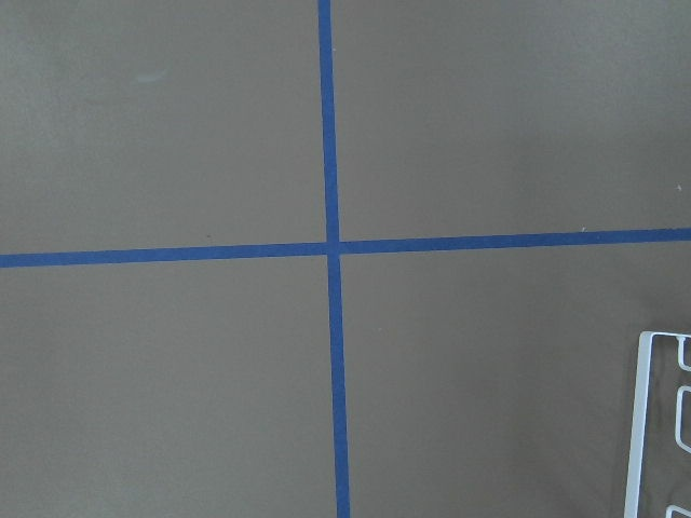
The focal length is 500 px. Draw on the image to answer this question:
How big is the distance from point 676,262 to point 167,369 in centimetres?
40.9

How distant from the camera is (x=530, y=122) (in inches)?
15.84

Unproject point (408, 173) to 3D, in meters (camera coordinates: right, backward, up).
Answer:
(0.050, -0.399, 0.070)

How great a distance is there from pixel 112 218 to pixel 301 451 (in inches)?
9.26

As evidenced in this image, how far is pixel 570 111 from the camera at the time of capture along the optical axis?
0.403 meters

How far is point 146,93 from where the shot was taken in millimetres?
402

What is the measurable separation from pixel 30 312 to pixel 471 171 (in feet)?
1.196

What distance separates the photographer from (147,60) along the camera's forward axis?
1.324 feet

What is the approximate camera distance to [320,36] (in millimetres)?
406

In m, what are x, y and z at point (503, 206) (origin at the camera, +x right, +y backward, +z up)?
(0.126, -0.398, 0.043)

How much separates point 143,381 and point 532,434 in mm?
305

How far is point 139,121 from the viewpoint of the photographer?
1.314 feet

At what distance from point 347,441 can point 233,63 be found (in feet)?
1.028

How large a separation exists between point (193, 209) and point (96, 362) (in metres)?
0.140

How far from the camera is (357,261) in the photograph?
1.296ft

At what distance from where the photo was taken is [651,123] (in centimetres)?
40.3

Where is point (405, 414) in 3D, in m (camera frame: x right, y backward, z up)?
(0.046, -0.388, -0.119)

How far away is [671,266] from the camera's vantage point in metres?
0.396
